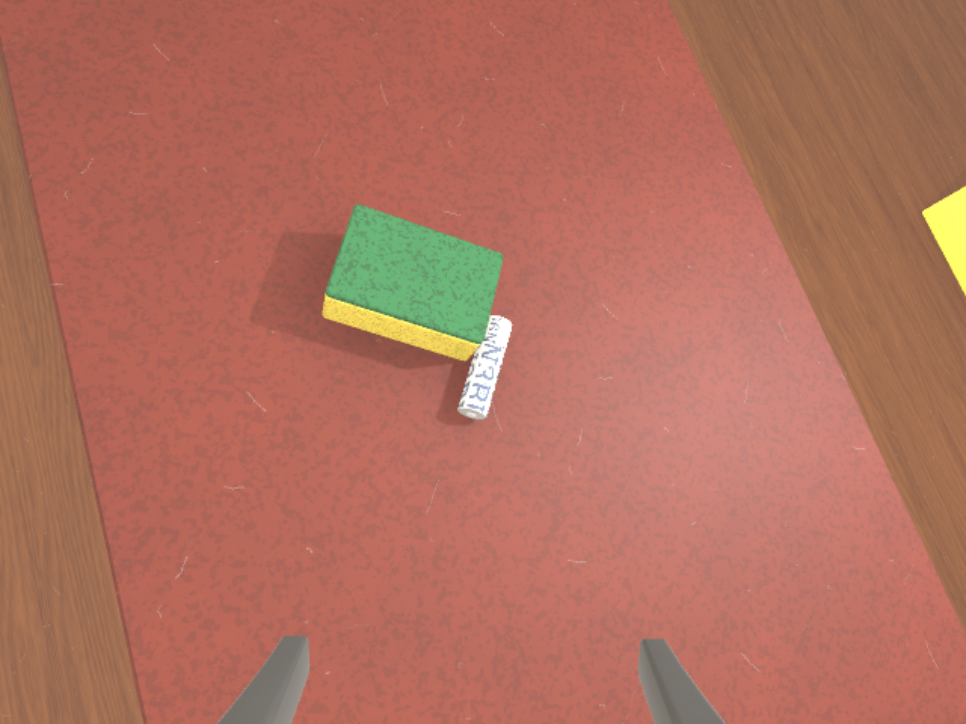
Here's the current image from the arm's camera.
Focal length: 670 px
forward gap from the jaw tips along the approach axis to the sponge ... 0.267 m
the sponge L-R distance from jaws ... 0.038 m left
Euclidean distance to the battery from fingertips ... 0.274 m
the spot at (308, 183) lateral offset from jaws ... 0.110 m left
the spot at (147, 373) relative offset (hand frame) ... 0.184 m left, then 0.000 m up, then 0.238 m forward
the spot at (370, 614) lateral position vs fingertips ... 0.059 m left
